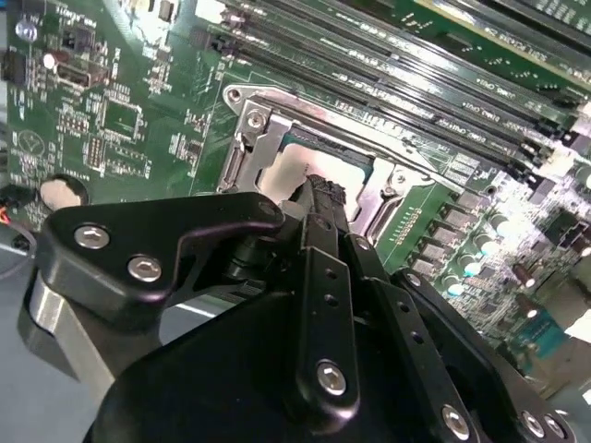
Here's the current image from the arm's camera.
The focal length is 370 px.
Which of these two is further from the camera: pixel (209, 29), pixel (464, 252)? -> Pixel (464, 252) sits farther back.
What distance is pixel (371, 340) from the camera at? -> Estimated at 87 millimetres.
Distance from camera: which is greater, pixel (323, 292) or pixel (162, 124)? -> My answer is pixel (162, 124).
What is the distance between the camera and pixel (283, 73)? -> It's roughly 150 millimetres from the lens.
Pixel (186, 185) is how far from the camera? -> Its depth is about 179 millimetres.
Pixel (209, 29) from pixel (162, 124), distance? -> Roughly 51 millimetres.
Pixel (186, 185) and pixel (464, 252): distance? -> approx 145 millimetres
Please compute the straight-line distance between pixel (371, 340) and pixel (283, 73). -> It's about 111 millimetres.
